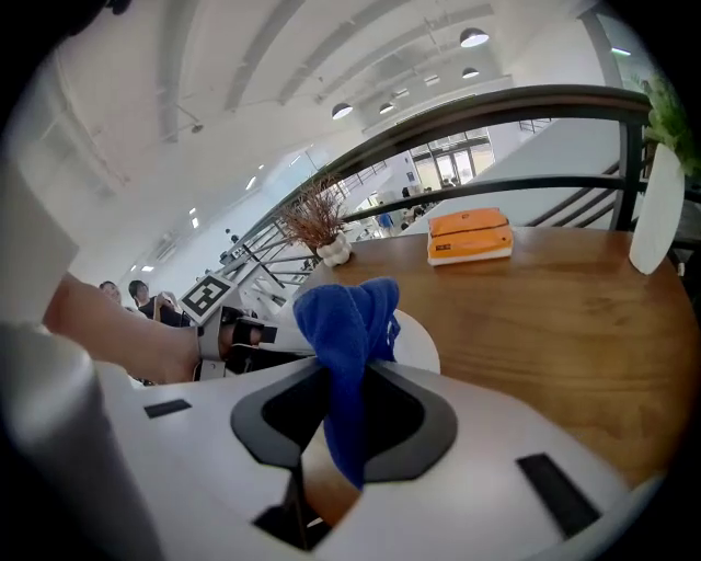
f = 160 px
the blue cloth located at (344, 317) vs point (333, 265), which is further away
Point (333, 265)

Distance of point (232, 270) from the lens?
About 1804mm

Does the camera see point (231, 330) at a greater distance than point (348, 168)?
No

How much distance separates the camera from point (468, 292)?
About 245mm

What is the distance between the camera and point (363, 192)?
About 5465mm

